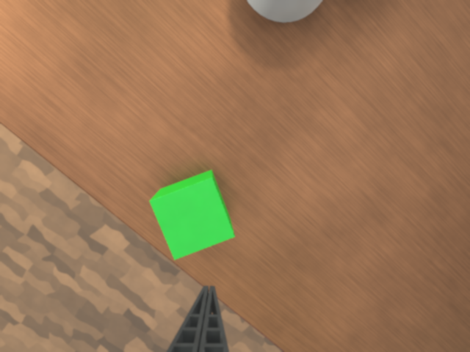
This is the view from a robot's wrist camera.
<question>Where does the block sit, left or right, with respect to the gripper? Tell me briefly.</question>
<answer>Easy: left.</answer>
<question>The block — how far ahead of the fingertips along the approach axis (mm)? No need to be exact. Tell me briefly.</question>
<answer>Roughly 78 mm.</answer>
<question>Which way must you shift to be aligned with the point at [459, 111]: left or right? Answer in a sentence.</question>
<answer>The answer is right.</answer>
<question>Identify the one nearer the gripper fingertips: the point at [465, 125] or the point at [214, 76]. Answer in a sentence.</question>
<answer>The point at [214, 76] sits closer.</answer>
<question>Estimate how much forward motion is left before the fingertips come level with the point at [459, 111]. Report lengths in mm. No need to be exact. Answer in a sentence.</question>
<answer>The point at [459, 111] is 149 mm ahead.</answer>
